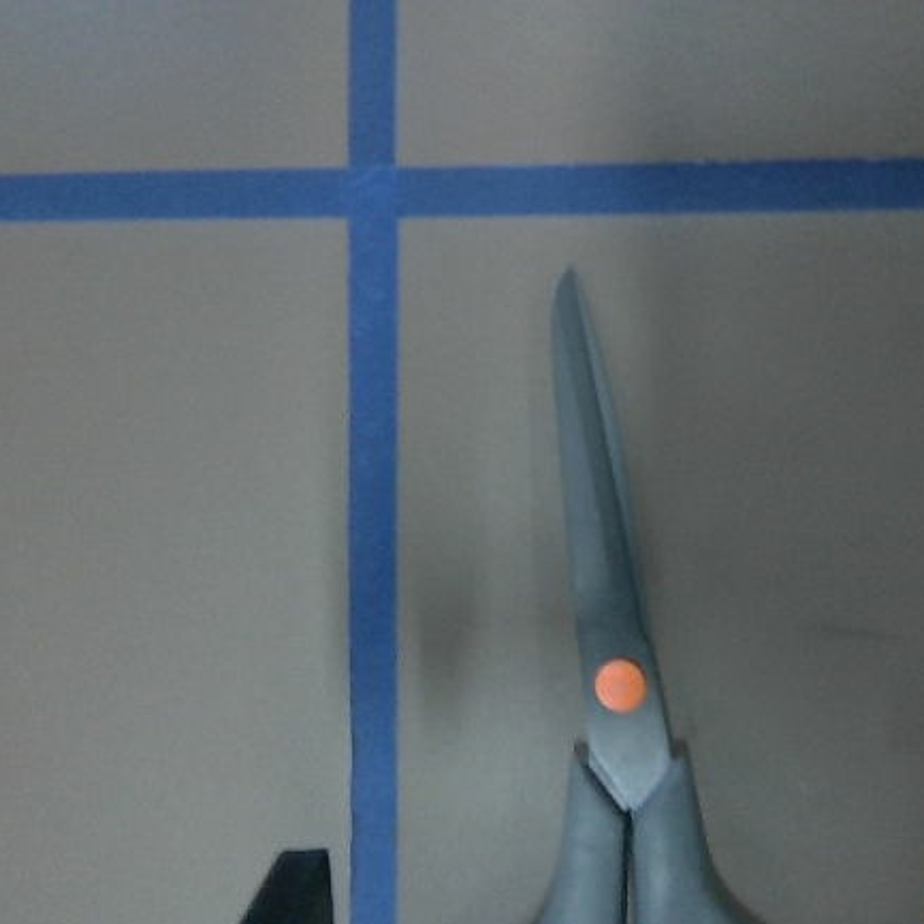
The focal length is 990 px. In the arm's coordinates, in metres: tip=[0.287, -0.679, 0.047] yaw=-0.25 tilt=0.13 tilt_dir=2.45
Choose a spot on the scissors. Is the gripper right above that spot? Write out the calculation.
Scissors: at (613, 707)
Going straight down, the gripper lands at: (634, 798)
Offset right in the image ≈ -0.005 m
Offset up in the image ≈ 0.018 m
Image right, in the arm's axes = (cos(yaw), sin(yaw)) = (cos(-0.25), sin(-0.25)) = (0.969, -0.247)
Image up, in the arm's axes = (-sin(yaw), cos(yaw)) = (0.247, 0.969)
Move = offset right · image right + offset up · image up = -0.005 · (0.969, -0.247) + 0.018 · (0.247, 0.969) = (0.000, 0.019) m
Target = tip + move = (0.287, -0.679) + (0.000, 0.019) = (0.287, -0.660) m
Length of the move = √(0.000² + 0.019²) = 0.019 m
Lined up (within 0.02 m)? 0.019 < 0.02, so yes
